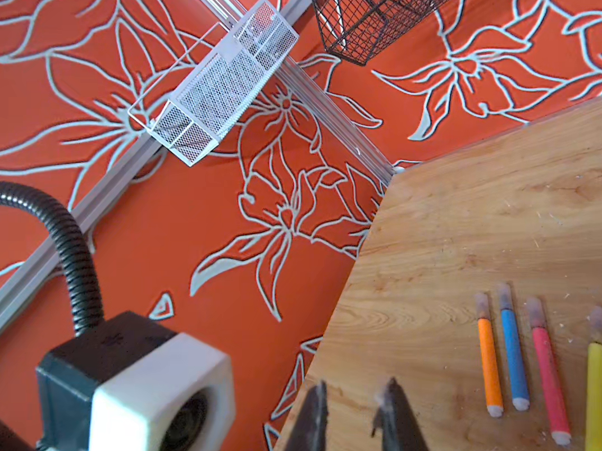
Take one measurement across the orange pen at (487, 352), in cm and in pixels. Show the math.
True size ~ 13.4 cm
Edge pixels: (479, 292), (496, 416)
Size in the image = sqrt((496 - 479)**2 + (416 - 292)**2) = 125 px
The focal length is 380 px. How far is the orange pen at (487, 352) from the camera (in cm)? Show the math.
Distance from the camera = focal length * true size / size in the image = 380 * 13.4 / 125 = 40.7 cm
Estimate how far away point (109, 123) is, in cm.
59.2
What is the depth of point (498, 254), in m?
0.506
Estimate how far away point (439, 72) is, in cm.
67.2
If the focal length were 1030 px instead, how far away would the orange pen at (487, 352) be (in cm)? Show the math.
Distance from the camera = focal length * true size / size in the image = 1030 * 13.4 / 125 = 110.4 cm
